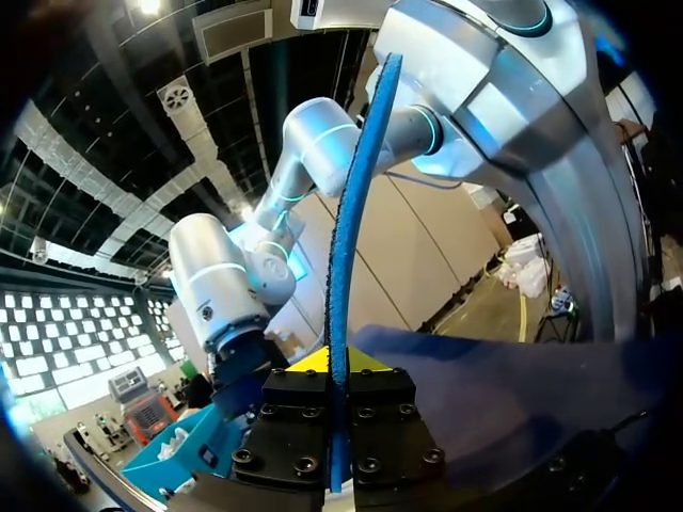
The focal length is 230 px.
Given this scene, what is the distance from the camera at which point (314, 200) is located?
2.229 m

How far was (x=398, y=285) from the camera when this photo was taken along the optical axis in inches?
88.50

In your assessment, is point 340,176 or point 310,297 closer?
point 340,176

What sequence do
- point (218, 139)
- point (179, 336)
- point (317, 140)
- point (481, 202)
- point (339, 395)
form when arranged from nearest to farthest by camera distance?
1. point (339, 395)
2. point (317, 140)
3. point (179, 336)
4. point (481, 202)
5. point (218, 139)

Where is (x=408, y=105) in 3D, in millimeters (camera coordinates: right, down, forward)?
(161, -369, 422)

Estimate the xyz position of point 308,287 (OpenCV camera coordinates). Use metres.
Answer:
(-0.297, 0.252, 2.152)

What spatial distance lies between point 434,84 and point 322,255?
6.425 ft

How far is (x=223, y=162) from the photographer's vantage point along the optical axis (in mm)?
4244

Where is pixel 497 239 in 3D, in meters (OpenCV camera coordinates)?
(2.029, -0.280, 2.378)

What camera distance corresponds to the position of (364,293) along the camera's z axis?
219.9 cm

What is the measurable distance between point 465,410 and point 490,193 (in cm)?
272.1

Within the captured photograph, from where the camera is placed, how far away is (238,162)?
471.0cm

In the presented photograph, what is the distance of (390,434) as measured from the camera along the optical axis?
0.179 ft

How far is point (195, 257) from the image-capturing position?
23.6 cm

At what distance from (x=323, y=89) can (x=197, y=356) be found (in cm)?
520.2

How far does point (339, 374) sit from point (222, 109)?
4799 mm

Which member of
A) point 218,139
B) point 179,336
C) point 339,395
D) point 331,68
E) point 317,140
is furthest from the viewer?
point 218,139

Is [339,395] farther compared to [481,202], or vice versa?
[481,202]

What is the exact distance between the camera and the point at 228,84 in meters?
2.671

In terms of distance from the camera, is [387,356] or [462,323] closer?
[387,356]

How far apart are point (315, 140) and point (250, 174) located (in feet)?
19.293

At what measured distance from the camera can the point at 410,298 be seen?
88.61 inches

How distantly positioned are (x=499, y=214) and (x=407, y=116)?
2.539 metres
